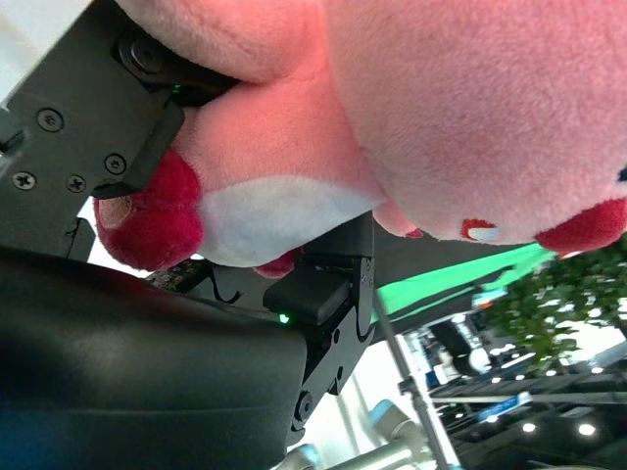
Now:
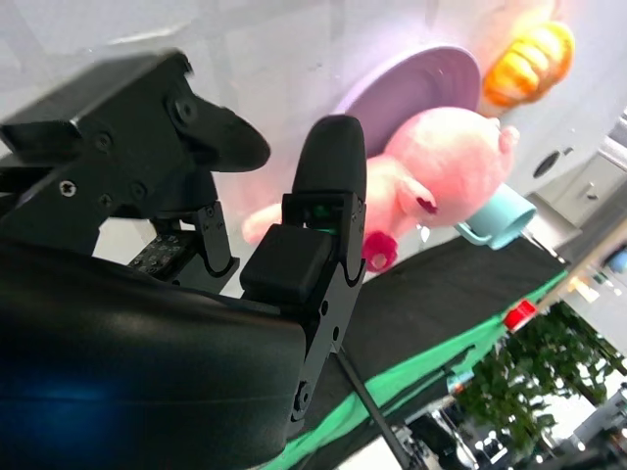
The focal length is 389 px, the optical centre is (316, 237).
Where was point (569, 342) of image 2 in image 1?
[619, 274]
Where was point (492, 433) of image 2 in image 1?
[509, 345]
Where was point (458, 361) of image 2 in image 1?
[491, 280]
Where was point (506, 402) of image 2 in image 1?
[533, 321]
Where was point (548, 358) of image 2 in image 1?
[590, 287]
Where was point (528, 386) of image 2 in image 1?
[560, 310]
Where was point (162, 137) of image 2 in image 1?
on the gripper
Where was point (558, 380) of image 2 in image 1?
[595, 309]
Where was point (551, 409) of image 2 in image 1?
[577, 335]
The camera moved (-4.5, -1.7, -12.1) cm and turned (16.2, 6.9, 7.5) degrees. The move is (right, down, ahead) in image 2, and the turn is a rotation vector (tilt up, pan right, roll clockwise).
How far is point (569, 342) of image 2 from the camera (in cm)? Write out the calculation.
Same point in image 1: (619, 274)
Lens distortion: small
Without the rotation = (619, 274) rotated by (-16.2, -6.9, -7.5) degrees = (572, 346)
Shift in y = 346 - 342 = 4 px, too small to triangulate
Depth by eye ≈ 291.1 cm
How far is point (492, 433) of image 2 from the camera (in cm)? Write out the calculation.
Same point in image 1: (509, 345)
Lens distortion: small
Without the rotation = (509, 345) rotated by (-16.2, -6.9, -7.5) degrees = (492, 440)
Shift in y = 440 - 433 = 7 px, too small to triangulate
Depth by eye ≈ 324.5 cm
